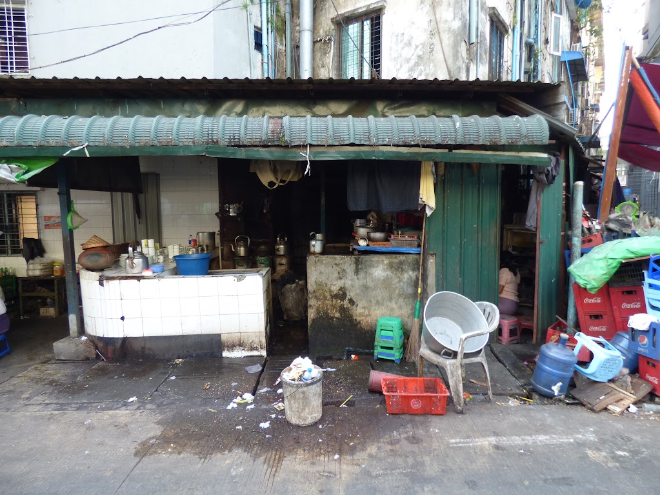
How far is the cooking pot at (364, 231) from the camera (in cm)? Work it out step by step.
Edge pixels: (354, 228), (375, 231)
Physical span: about 37.6 cm
Apparent span = sqrt((375 - 354)^2 + (231 - 228)^2) = 21 px
Focal length: about 370 px
Distance = focal length * physical span / apparent span = 370 * 37.6 / 21 = 662.5 cm
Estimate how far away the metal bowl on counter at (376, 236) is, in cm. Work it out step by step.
Edge pixels: (367, 236), (388, 236)
Physical span: about 35.5 cm
Apparent span = 388 - 367 = 21 px
Distance = focal length * physical span / apparent span = 370 * 35.5 / 21 = 625.5 cm
